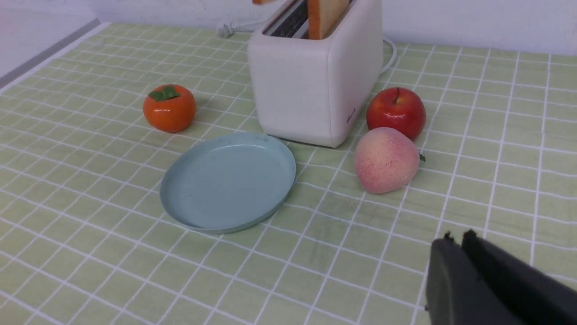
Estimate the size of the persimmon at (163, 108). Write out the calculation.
Actual size ≈ 8.2 cm
Endpoints: (143, 108), (195, 108)
Apparent size = 195 − 143 = 52 px
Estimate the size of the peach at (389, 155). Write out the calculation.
Actual size ≈ 7.7 cm
Endpoints: (359, 179), (410, 140)
Apparent size = √((410 − 359)² + (179 − 140)²) = 64 px
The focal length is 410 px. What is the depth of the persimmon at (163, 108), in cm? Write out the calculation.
Depth = focal length × actual size ÷ apparent size = 410 × 8.2 ÷ 52 = 64.7 cm
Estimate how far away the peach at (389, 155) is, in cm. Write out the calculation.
Depth = focal length × actual size ÷ apparent size = 410 × 7.7 ÷ 64 = 49.3 cm
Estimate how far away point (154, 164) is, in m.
0.649
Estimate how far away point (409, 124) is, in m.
0.539
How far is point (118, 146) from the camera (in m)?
0.699
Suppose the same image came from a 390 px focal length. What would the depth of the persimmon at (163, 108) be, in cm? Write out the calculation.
Depth = focal length × actual size ÷ apparent size = 390 × 8.2 ÷ 52 = 61.5 cm
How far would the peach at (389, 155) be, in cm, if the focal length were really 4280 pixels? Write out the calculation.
Depth = focal length × actual size ÷ apparent size = 4280 × 7.7 ÷ 64 = 514.9 cm
